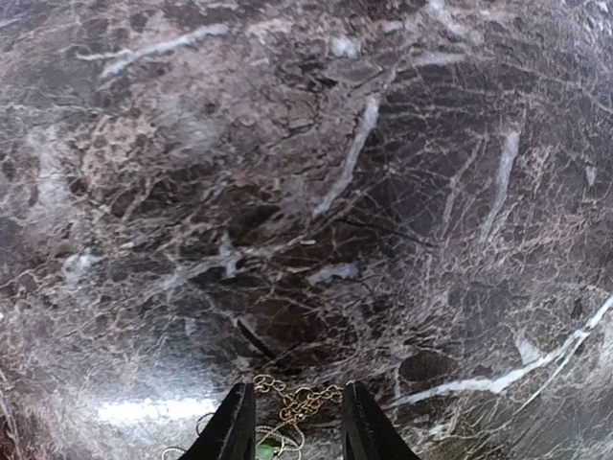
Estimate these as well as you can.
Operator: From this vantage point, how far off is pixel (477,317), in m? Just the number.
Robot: 0.098
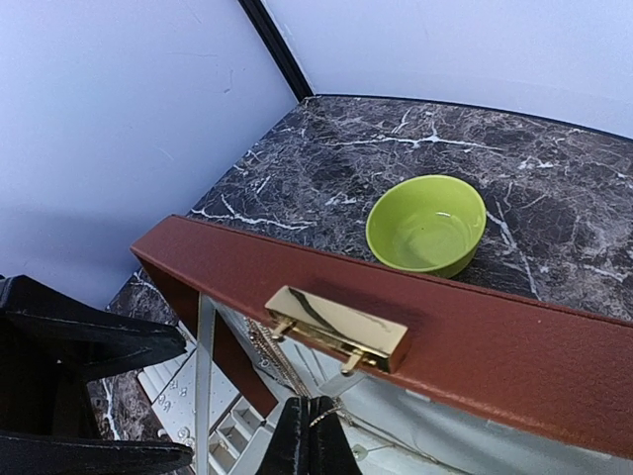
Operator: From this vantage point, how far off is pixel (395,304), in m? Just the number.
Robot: 0.071
